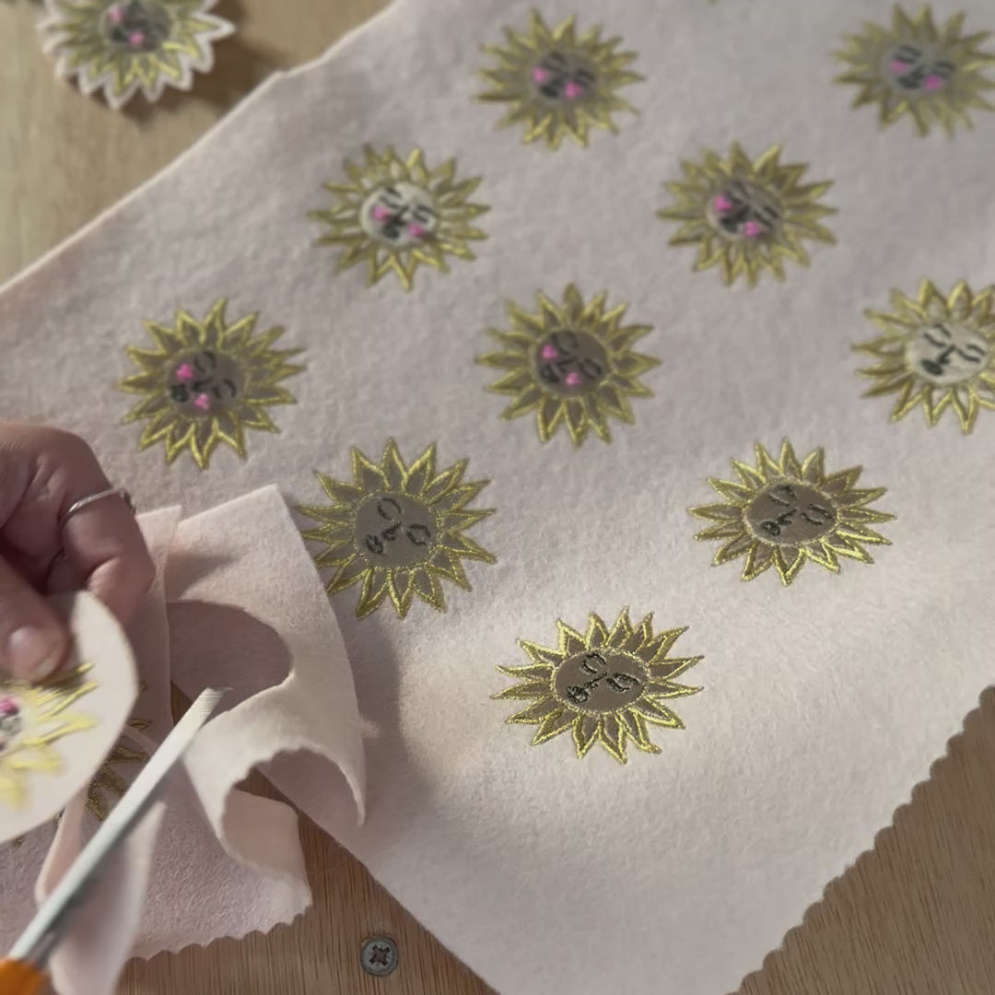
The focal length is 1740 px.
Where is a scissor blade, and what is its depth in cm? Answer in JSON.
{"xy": [111, 832], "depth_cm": 34.0}
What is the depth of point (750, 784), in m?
0.378
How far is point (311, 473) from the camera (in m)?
0.428
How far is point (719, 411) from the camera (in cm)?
43.5
